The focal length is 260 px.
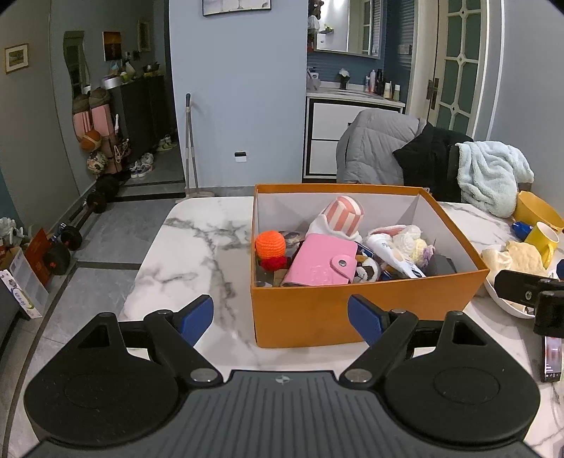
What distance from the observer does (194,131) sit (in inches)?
67.69

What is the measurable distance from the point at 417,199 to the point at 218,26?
5.497 ft

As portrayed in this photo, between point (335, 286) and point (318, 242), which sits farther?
point (318, 242)

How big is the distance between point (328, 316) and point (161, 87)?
3.618 m

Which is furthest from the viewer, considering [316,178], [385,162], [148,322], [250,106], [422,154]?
[316,178]

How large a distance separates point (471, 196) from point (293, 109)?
1405 millimetres

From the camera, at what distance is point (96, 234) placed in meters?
1.649

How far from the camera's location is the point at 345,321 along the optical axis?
0.910 feet

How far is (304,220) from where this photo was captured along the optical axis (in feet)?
1.453

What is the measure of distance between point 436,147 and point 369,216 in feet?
1.881

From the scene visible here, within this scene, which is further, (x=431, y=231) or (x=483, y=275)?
(x=431, y=231)

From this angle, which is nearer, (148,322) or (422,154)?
(148,322)

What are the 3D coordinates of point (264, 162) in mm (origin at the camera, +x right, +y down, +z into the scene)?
(-133, -555, 1943)

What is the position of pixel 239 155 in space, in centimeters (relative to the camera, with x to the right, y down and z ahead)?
(-31.4, -60.3, 188.3)

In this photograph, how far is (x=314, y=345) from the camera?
307 millimetres

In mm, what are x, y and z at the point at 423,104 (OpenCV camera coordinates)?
(1075, -1001, 1605)

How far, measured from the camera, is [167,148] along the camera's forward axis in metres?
3.071

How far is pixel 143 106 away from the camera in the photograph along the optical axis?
2.513 m

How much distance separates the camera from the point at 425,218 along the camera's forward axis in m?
0.410

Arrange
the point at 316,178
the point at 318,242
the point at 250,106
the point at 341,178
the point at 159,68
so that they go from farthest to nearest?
the point at 159,68
the point at 316,178
the point at 250,106
the point at 341,178
the point at 318,242

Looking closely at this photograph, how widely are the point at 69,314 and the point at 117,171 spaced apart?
1702mm

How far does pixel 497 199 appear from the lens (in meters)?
0.544

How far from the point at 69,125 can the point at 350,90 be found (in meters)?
2.631
